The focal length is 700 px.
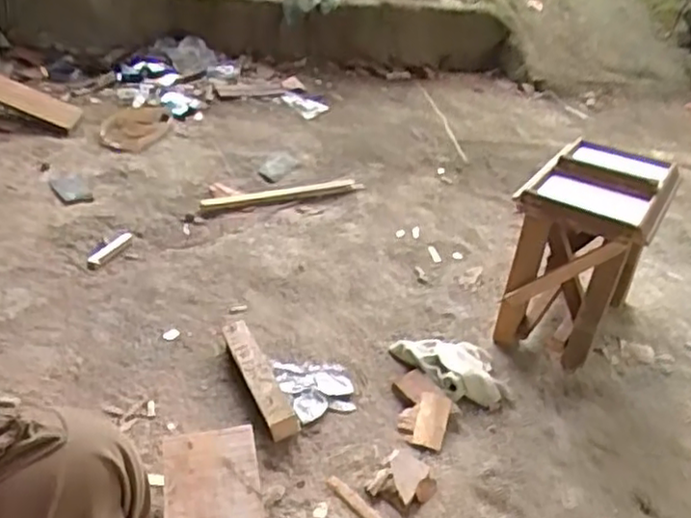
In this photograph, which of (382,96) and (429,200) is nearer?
(429,200)

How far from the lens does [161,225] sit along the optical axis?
1.491m

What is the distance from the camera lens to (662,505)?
3.320ft

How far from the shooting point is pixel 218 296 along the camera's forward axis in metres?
1.326

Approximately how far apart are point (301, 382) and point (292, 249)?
404mm

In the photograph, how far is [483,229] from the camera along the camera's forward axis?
169.6cm

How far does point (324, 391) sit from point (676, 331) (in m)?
0.757

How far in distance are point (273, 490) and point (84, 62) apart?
1760 millimetres

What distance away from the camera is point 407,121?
213.5 centimetres

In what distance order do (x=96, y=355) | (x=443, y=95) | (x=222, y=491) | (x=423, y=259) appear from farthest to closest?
(x=443, y=95), (x=423, y=259), (x=96, y=355), (x=222, y=491)

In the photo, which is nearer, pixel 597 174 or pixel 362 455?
pixel 362 455

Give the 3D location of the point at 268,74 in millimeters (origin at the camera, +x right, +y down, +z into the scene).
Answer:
(-253, -606, 2297)

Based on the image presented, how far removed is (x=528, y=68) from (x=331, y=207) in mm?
1312

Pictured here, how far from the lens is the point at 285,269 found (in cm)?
140.7

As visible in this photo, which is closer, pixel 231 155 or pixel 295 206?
pixel 295 206

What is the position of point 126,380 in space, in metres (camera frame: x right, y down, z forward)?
(-0.345, 0.193, 1.111)

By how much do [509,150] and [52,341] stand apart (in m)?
1.468

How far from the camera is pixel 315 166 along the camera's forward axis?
1925 mm

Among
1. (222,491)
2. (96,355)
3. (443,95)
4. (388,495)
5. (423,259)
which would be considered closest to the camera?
(222,491)

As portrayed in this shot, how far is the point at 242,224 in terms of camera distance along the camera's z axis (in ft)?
5.042

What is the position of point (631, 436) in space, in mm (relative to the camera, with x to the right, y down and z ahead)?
(460, 286, 1111)

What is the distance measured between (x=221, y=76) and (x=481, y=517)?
5.410 feet

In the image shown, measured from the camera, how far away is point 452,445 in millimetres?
1080
